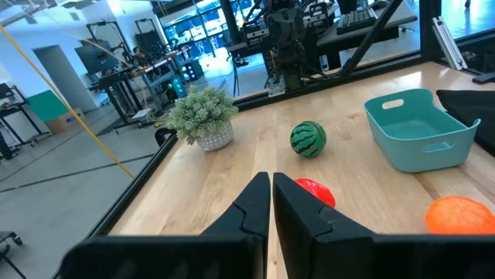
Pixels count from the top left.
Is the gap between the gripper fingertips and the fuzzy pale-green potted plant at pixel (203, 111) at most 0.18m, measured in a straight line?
no

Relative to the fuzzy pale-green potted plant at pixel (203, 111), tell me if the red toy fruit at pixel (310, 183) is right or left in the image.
right

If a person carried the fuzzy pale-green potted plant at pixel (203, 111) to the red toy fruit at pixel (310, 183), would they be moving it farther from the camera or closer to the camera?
closer

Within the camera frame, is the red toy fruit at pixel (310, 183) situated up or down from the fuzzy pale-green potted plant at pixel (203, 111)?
down

